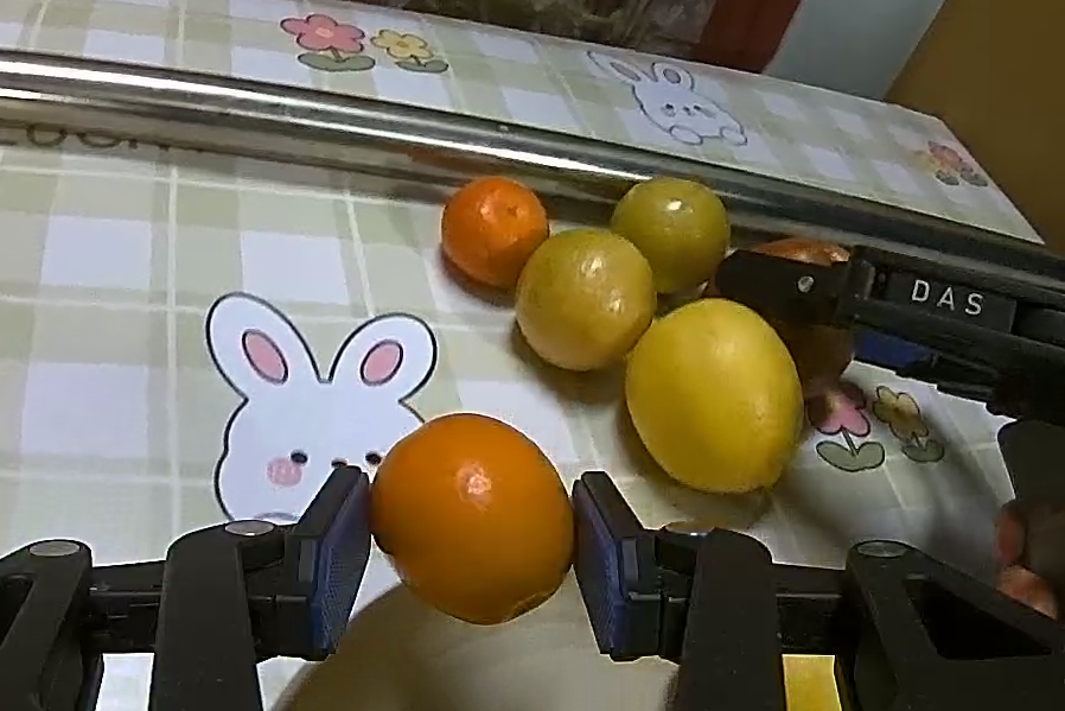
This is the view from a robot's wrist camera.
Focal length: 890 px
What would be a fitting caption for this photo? A robotic gripper holds a round fruit above a cartoon-patterned tablecloth with more fruit nearby.
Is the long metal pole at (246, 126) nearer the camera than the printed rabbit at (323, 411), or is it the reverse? the printed rabbit
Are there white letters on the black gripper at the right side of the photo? Yes, white letters are printed on it.
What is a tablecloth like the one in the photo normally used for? It is used to cover and protect a table while decorating it.
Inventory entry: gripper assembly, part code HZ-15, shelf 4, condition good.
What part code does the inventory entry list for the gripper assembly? HZ-15
